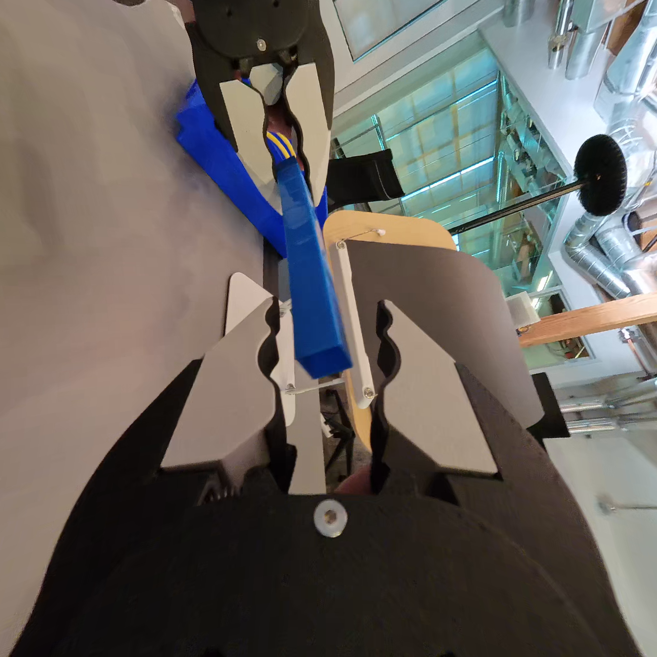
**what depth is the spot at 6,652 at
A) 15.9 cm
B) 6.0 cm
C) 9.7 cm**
A

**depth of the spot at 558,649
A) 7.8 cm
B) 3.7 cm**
B

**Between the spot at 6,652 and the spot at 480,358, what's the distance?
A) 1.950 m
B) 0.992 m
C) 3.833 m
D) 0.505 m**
D

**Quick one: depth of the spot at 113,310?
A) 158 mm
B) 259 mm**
B

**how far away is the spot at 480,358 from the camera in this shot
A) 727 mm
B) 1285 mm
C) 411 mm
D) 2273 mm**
C

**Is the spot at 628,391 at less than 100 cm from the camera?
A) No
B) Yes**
A

